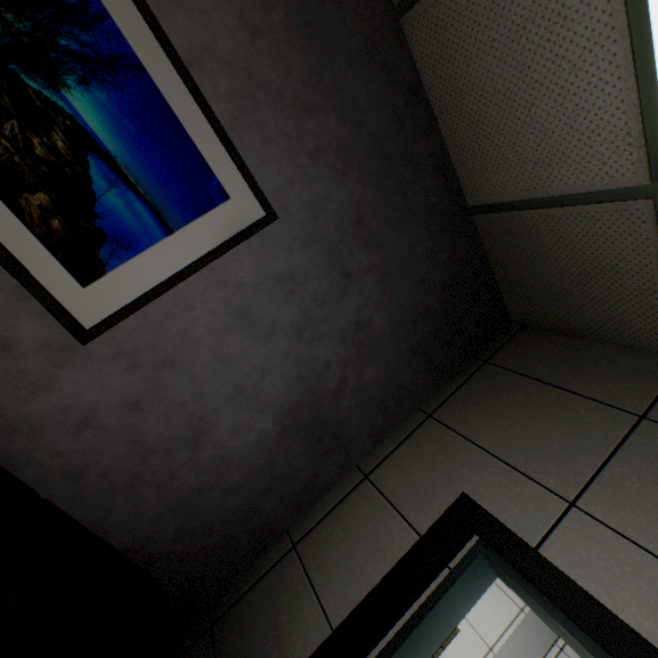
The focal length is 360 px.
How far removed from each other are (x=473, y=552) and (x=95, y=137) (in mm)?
2050

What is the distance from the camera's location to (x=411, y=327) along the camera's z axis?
203cm

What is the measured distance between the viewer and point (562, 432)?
5.19 feet

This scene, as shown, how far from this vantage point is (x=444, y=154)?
1.89m

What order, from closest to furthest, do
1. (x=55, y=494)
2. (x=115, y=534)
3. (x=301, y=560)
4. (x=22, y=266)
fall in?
(x=22, y=266)
(x=55, y=494)
(x=115, y=534)
(x=301, y=560)

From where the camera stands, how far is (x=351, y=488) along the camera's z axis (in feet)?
6.41

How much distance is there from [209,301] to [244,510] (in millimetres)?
1044

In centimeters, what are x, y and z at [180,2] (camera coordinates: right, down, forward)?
(-53, -117, 130)

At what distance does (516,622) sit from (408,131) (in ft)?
15.2

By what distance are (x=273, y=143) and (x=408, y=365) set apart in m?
1.33

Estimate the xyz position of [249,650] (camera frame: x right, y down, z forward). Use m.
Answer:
(-0.33, 1.34, 1.57)

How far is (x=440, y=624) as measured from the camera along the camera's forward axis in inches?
54.2

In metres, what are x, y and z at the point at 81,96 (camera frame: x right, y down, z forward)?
(-0.83, -0.78, 1.24)

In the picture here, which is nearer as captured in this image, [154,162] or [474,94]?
[154,162]

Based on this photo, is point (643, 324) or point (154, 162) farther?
point (643, 324)

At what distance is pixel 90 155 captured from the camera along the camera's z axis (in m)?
1.29

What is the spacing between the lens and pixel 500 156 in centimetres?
166

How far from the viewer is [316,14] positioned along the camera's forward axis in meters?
1.49

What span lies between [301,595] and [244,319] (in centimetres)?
124

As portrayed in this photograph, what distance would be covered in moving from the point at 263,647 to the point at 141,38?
2.37 meters

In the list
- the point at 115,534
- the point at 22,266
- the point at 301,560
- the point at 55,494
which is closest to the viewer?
the point at 22,266

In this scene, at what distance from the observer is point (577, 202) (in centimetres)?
152
